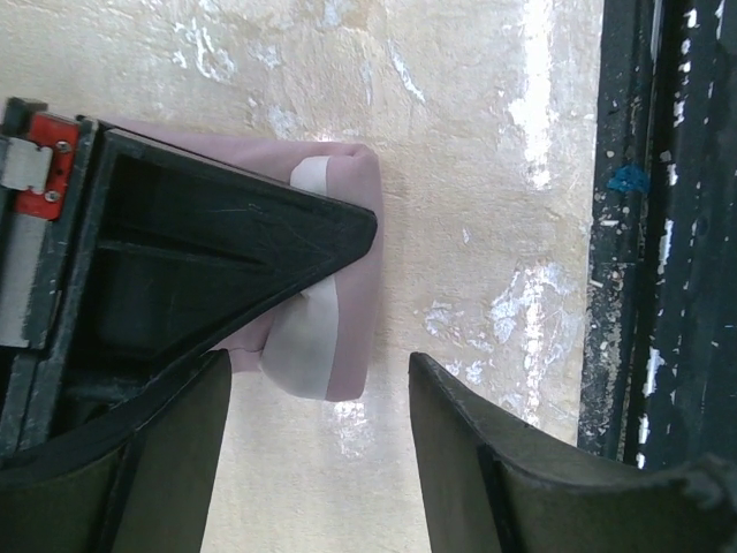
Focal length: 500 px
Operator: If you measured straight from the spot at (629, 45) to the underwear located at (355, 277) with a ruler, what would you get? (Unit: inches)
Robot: Around 5 inches, point to point.
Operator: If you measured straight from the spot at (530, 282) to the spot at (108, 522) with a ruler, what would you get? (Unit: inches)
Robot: Around 6 inches, point to point.
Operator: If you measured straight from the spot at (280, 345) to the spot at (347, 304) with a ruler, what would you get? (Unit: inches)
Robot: Around 1 inch, point to point.
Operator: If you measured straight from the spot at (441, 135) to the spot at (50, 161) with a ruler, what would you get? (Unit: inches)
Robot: Around 5 inches, point to point.
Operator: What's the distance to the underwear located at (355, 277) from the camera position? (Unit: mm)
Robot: The underwear located at (355, 277) sits about 168 millimeters away.
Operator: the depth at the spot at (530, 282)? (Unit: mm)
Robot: It's roughly 180 millimeters from the lens.
